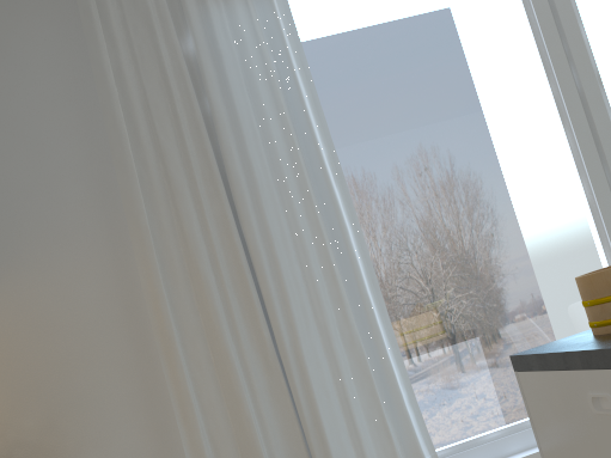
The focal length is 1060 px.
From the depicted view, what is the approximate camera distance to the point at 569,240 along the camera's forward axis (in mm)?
3809

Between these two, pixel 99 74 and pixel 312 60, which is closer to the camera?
pixel 99 74

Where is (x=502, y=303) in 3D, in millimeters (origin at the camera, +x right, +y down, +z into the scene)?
(704, 265, 3745)

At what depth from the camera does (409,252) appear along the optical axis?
3.73 meters

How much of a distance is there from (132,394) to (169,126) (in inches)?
34.4

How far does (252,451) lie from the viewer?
11.0 ft

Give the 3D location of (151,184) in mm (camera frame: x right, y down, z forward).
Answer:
(-499, -145, 3493)

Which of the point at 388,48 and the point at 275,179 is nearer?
the point at 275,179

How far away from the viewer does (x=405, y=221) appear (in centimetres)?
374

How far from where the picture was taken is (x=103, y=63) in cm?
351

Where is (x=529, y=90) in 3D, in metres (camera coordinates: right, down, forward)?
(0.83, -0.52, 3.87)

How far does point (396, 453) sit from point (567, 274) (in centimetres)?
94

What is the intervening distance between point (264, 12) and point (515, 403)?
5.32ft

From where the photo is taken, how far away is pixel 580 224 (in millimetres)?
3824

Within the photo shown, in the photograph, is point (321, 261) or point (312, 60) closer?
point (321, 261)

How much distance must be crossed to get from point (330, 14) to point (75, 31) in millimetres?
892

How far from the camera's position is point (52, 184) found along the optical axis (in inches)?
138

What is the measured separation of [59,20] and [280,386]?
1.42 metres

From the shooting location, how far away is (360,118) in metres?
3.77

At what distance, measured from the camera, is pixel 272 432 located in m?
3.40

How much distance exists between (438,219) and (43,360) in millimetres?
1409
